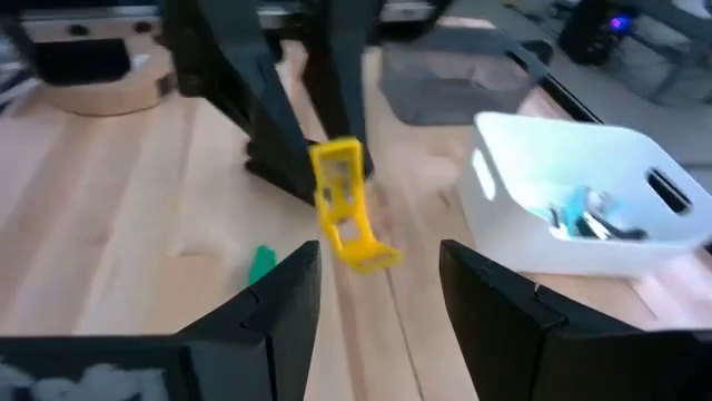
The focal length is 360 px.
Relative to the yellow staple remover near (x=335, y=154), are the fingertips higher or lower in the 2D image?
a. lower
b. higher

a. lower

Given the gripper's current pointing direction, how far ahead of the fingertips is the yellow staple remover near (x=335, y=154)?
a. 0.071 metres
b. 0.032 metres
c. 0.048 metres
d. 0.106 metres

b. 0.032 metres

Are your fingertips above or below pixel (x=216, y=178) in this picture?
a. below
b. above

a. below

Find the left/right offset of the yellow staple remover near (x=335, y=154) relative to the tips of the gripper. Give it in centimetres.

1.7 centimetres to the left.

